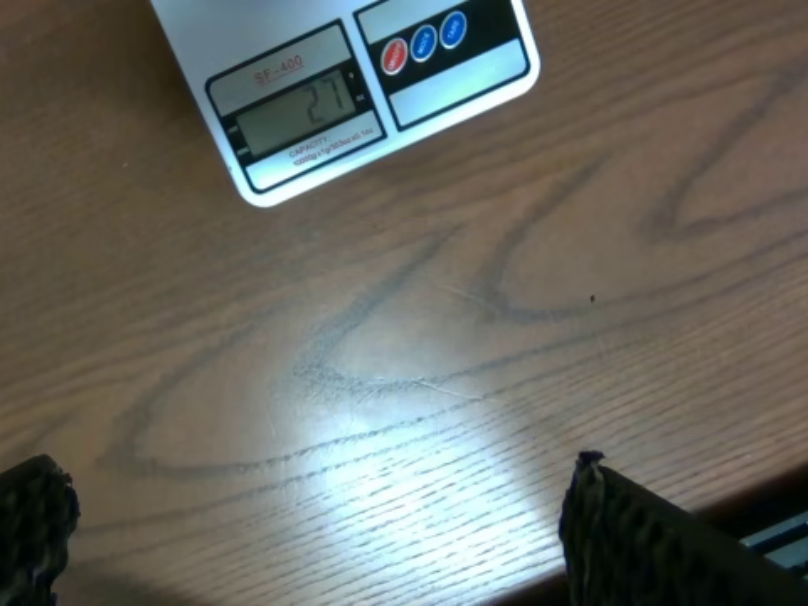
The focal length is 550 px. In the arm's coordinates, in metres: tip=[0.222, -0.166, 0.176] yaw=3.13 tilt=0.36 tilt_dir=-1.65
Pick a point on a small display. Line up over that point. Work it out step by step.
Small display: pixel (313, 103)
Spot straight below the gripper: (312, 336)
Gap right in the picture ≈ 0.000 m
Gap up in the picture ≈ 0.109 m
Picture right, in the arm's axes = (cos(yaw), sin(yaw)) = (cos(3.13), sin(3.13)) = (-1.000, 0.012)
Picture up, in the arm's axes = (-sin(yaw), cos(yaw)) = (-0.012, -1.000)
Move = gap right × picture right + gap up × picture up = 0.000 × (-1.000, 0.012) + 0.109 × (-0.012, -1.000) = (-0.001, -0.109) m
New position = tip + move = (0.222, -0.166) + (-0.001, -0.109) = (0.221, -0.275) m
Distance to move = √((-0.001)² + (-0.109)²) = 0.109 m
Lined up before the move (within 0.02 m)? 0.109 ≥ 0.02, so no
